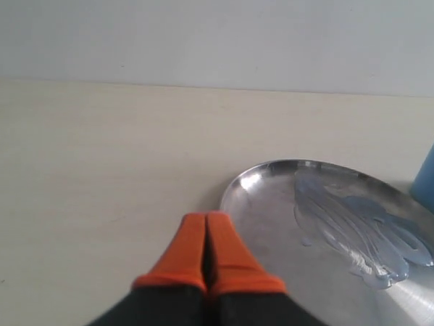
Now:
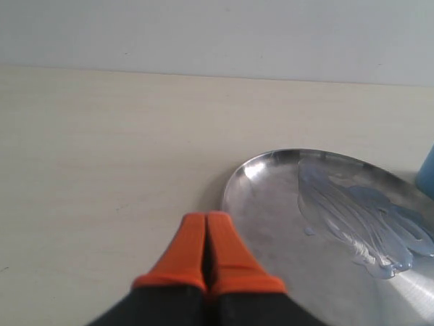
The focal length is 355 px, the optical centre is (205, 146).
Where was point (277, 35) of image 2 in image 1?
[272, 49]
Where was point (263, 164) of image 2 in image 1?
[259, 175]
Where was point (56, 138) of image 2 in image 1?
[52, 150]
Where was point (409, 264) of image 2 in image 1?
[406, 274]
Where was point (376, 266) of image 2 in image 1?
[372, 276]
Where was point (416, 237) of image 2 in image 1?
[413, 247]
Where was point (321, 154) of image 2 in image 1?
[316, 164]
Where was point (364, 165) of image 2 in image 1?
[359, 175]
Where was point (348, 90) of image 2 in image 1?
[343, 102]
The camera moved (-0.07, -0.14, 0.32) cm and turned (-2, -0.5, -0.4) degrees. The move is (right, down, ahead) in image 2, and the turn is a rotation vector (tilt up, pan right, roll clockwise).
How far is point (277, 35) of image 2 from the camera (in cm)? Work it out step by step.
Same point in image 1: (272, 49)
Lens distortion: small
Corrected for the turn = (272, 49) rotated by (2, 0.5, 0.4) degrees = (277, 36)
Parallax in y = 36 - 35 = 1 px, too small to triangulate
Depth ≈ 65.3 cm
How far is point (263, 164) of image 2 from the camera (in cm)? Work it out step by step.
Same point in image 1: (259, 175)
Lens distortion: small
Corrected for the turn = (259, 175) rotated by (2, 0.5, 0.4) degrees = (262, 163)
Parallax in x = 262 - 263 = -1 px, too small to triangulate
Depth ≈ 44.6 cm
